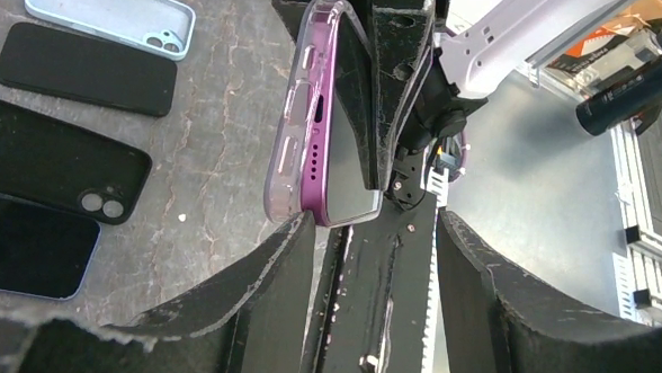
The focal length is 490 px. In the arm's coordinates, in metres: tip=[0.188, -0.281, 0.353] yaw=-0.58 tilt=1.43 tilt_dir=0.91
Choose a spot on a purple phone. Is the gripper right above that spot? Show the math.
Purple phone: at (314, 178)
Where the gripper would land: (182, 359)
Offset right in the picture ≈ -0.021 m, ignoring height (the point only appears right of the landing spot because of the viewpoint)
Offset up in the picture ≈ 0.008 m
Picture right, in the arm's axes = (cos(yaw), sin(yaw)) = (cos(-0.58), sin(-0.58)) = (0.836, -0.548)
Picture up, in the arm's axes = (-sin(yaw), cos(yaw)) = (0.548, 0.836)
Move = offset right × picture right + offset up × picture up = -0.021 × (0.836, -0.548) + 0.008 × (0.548, 0.836) = (-0.013, 0.018) m
Goal = tip + move = (0.188, -0.281) + (-0.013, 0.018) = (0.175, -0.263) m
Distance to move = √((-0.013)² + 0.018²) = 0.022 m
Lined up (within 0.02 m)? 0.022 ≥ 0.02, so no
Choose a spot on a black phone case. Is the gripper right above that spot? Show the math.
Black phone case: at (9, 150)
Where the gripper would land: (182, 359)
Offset right in the picture ≈ -0.172 m
Offset up in the picture ≈ 0.151 m
Picture right, in the arm's axes = (cos(yaw), sin(yaw)) = (cos(-0.58), sin(-0.58)) = (0.836, -0.548)
Picture up, in the arm's axes = (-sin(yaw), cos(yaw)) = (0.548, 0.836)
Move = offset right × picture right + offset up × picture up = -0.172 × (0.836, -0.548) + 0.151 × (0.548, 0.836) = (-0.061, 0.220) m
Goal = tip + move = (0.188, -0.281) + (-0.061, 0.220) = (0.127, -0.061) m
Distance to move = √((-0.061)² + 0.220²) = 0.228 m
Lined up (within 0.02 m)? 0.228 ≥ 0.02, so no
